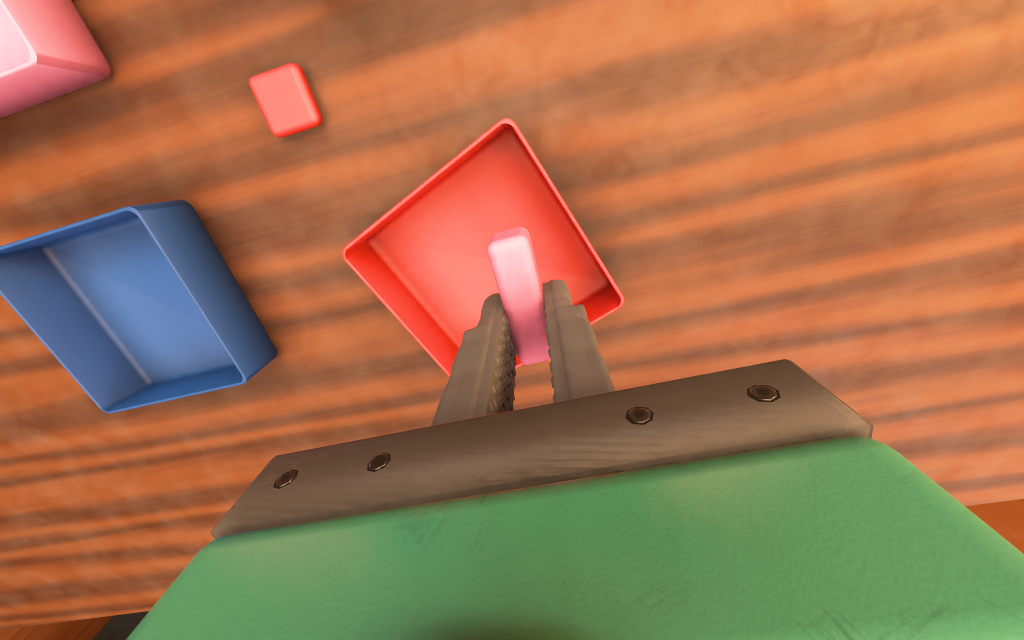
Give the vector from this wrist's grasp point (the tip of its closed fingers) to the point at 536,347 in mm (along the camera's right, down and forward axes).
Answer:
(2, 18, -18)

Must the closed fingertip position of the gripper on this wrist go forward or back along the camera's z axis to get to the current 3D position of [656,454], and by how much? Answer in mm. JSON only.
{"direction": "back", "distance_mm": 128}

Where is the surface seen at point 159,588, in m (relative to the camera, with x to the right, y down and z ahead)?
(-0.531, 0.404, 0.559)

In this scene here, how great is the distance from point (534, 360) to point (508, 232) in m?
0.058

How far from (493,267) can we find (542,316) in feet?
0.098

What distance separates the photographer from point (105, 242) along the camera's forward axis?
0.334 metres

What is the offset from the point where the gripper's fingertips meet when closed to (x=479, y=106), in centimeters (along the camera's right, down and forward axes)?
(-3.3, -15.6, 9.5)

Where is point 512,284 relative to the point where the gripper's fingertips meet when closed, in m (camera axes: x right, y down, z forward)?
(-0.009, -0.009, -0.030)

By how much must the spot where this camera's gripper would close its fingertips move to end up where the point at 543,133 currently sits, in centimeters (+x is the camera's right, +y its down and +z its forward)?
(1.6, -13.8, 10.1)

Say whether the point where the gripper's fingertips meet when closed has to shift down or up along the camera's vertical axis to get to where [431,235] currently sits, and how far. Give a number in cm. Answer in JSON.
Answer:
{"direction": "up", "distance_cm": 6.7}

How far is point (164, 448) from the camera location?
44.0 centimetres

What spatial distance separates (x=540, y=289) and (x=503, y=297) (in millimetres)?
16

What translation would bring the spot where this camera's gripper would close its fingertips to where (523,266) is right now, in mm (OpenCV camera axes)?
(-4, -16, -33)

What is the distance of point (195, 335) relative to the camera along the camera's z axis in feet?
1.215

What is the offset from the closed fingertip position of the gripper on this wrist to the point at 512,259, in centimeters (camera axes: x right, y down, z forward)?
(-0.9, -1.9, -3.5)

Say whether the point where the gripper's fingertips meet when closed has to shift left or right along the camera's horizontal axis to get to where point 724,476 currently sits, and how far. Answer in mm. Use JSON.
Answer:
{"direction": "right", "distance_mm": 20}

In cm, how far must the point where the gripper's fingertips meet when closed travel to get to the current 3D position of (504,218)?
15.0

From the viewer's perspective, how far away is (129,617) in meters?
1.577

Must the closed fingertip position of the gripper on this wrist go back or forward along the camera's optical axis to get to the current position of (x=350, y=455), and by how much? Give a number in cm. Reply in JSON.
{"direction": "back", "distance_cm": 10.8}

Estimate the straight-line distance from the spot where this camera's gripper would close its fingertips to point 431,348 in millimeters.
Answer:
157
